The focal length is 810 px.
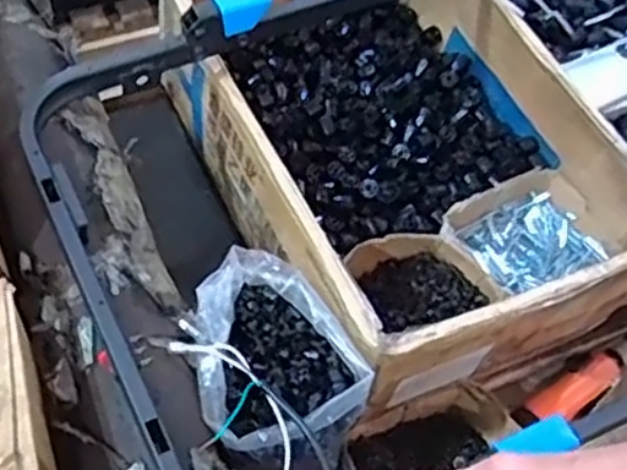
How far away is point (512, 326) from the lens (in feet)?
2.548

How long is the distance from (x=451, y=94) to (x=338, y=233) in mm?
250

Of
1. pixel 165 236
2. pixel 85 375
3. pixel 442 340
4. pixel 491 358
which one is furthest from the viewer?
pixel 165 236

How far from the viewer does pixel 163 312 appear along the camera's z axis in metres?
0.687

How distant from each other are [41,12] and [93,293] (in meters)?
0.418

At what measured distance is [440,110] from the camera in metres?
1.019

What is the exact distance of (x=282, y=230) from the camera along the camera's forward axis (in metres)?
0.788

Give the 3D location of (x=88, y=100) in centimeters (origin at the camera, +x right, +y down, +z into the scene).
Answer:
(-22.5, -13.5, 80.1)

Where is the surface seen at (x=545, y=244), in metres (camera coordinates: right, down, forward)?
(0.255, 0.011, 0.946)

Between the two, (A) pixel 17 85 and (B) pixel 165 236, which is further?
(B) pixel 165 236

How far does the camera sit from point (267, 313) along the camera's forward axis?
0.742 metres

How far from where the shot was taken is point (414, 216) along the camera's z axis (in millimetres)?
935

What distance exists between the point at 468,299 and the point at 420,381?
0.354 ft

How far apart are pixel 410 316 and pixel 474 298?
0.068 meters

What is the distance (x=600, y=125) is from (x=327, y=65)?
326mm

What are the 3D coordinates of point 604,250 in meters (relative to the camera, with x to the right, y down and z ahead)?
(0.306, 0.018, 0.911)

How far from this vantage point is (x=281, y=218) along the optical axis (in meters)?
0.782

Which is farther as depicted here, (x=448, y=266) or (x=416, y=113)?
(x=416, y=113)

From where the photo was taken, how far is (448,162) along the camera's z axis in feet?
3.242

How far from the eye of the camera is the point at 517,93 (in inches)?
38.42

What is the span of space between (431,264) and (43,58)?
0.461m

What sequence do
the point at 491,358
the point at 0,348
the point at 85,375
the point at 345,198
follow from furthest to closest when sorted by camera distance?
the point at 345,198 → the point at 491,358 → the point at 85,375 → the point at 0,348

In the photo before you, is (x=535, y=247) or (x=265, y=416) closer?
(x=265, y=416)
